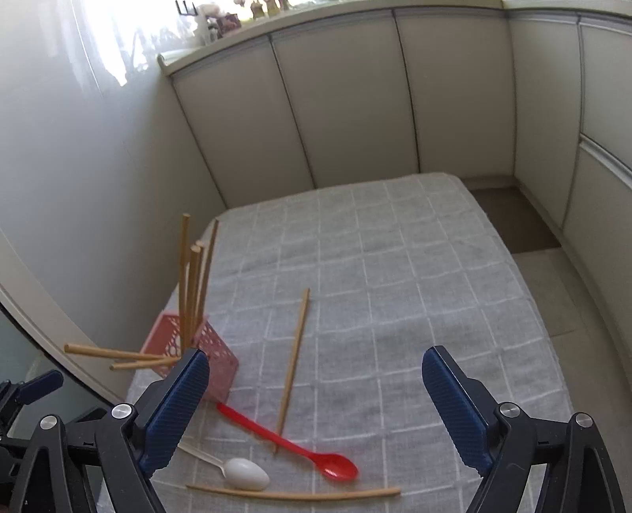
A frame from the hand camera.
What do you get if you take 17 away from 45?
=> 28
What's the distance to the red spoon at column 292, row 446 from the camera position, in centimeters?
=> 25.6 centimeters
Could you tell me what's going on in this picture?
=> Robot grippers hover over a table with a grey checked cloth, where spoons, chopsticks and a pink basket are laid out in a room with pale cabinets.
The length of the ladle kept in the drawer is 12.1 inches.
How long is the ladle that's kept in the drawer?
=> 12.1 inches
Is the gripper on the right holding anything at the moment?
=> No, nothing
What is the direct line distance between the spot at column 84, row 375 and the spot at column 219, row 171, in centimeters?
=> 87.3 centimeters
